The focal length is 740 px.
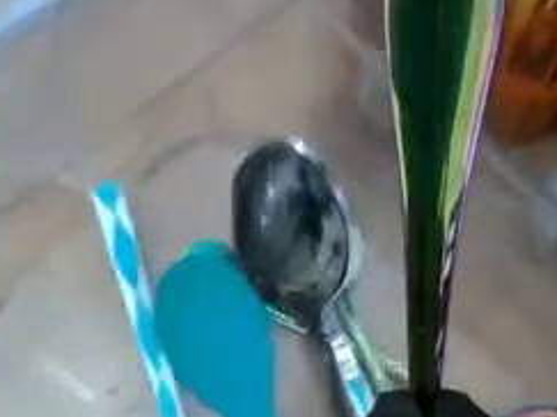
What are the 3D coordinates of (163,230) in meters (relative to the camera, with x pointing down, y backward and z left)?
(0.009, -0.284, 0.042)

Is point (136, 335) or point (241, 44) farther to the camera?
point (241, 44)

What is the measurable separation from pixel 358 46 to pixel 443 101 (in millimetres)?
222

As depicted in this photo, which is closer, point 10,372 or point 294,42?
point 10,372

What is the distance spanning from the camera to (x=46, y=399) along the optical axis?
259 mm

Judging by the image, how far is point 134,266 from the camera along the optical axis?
0.277m

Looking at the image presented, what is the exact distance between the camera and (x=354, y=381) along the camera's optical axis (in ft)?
0.843

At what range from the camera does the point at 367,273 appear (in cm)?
27.8

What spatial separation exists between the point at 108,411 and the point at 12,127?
11.7 centimetres

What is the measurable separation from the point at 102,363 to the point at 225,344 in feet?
0.145

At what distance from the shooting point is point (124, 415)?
25.7 cm

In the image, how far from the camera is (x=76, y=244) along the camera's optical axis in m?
0.281

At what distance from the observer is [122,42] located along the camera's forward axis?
31.5 centimetres

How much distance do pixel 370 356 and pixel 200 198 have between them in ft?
0.289

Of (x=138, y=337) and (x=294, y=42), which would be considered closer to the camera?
(x=138, y=337)

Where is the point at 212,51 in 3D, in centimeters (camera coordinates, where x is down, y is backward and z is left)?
(-6.3, -31.4, 2.6)

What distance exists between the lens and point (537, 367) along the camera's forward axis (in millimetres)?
265

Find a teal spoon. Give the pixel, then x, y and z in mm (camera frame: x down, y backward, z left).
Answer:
[218,335], at (45, -263, 21)
